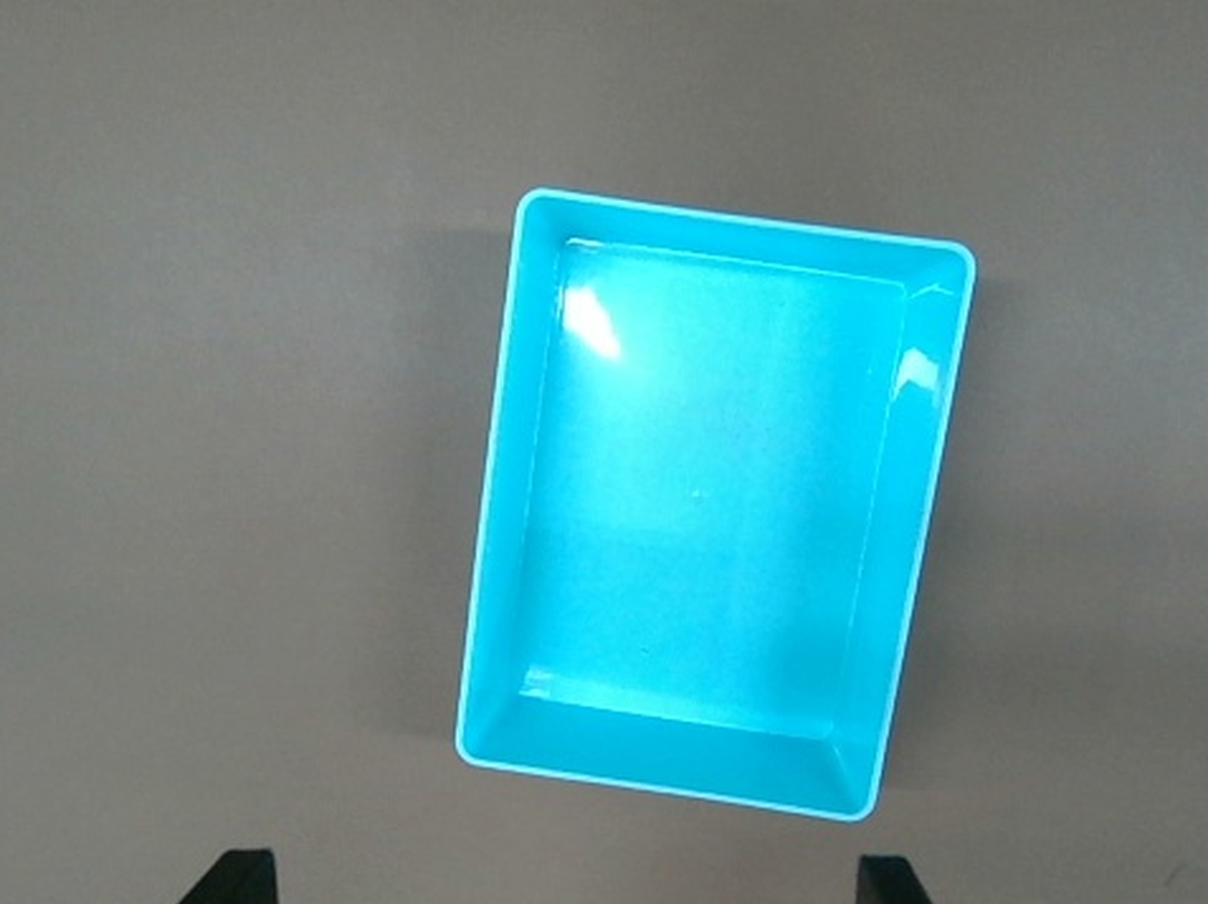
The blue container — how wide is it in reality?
9.7 in

